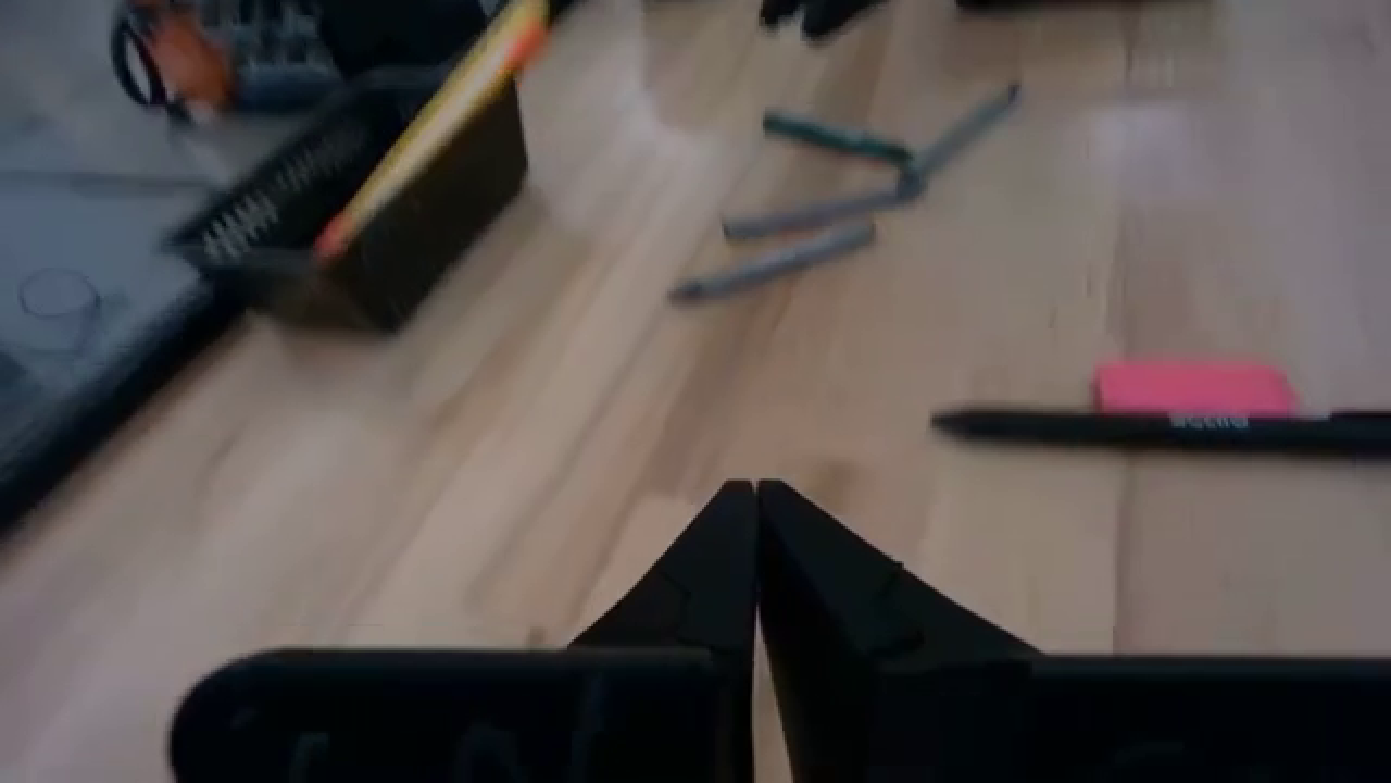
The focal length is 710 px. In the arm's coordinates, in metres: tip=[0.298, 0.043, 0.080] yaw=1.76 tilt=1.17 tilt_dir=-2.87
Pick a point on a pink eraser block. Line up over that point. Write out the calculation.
Pink eraser block: at (1170, 388)
Where the gripper would land: (815, 738)
Offset right in the image ≈ 0.115 m
Offset up in the image ≈ 0.084 m
Image right, in the arm's axes = (cos(yaw), sin(yaw)) = (cos(1.76), sin(1.76)) = (-0.188, 0.982)
Image up, in the arm's axes = (-sin(yaw), cos(yaw)) = (-0.982, -0.188)
Move = offset right · image right + offset up · image up = 0.115 · (-0.188, 0.982) + 0.084 · (-0.982, -0.188) = (-0.104, 0.097) m
Goal = tip + move = (0.298, 0.043) + (-0.104, 0.097) = (0.194, 0.140) m
Distance to move = √((-0.104)² + 0.097²) = 0.142 m
Lined up before the move (within 0.02 m)? 0.142 ≥ 0.02, so no
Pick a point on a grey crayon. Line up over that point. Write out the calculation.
Grey crayon: at (833, 242)
Where the gripper would land: (815, 738)
Offset right in the image ≈ 0.030 m
Offset up in the image ≈ 0.185 m
Image right, in the arm's axes = (cos(yaw), sin(yaw)) = (cos(1.76), sin(1.76)) = (-0.188, 0.982)
Image up, in the arm's axes = (-sin(yaw), cos(yaw)) = (-0.982, -0.188)
Move = offset right · image right + offset up · image up = 0.030 · (-0.188, 0.982) + 0.185 · (-0.982, -0.188) = (-0.187, -0.005) m
Goal = tip + move = (0.298, 0.043) + (-0.187, -0.005) = (0.111, 0.038) m
Distance to move = √((-0.187)² + (-0.005)²) = 0.187 m
Lined up before the move (within 0.02 m)? 0.187 ≥ 0.02, so no
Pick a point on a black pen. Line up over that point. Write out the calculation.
Black pen: at (1350, 433)
Where the gripper would land: (815, 738)
Offset right in the image ≈ 0.149 m
Offset up in the image ≈ 0.060 m
Image right, in the arm's axes = (cos(yaw), sin(yaw)) = (cos(1.76), sin(1.76)) = (-0.188, 0.982)
Image up, in the arm's axes = (-sin(yaw), cos(yaw)) = (-0.982, -0.188)
Move = offset right · image right + offset up · image up = 0.149 · (-0.188, 0.982) + 0.060 · (-0.982, -0.188) = (-0.087, 0.135) m
Goal = tip + move = (0.298, 0.043) + (-0.087, 0.135) = (0.211, 0.178) m
Distance to move = √((-0.087)² + 0.135²) = 0.161 m
Lined up before the move (within 0.02 m)? 0.161 ≥ 0.02, so no
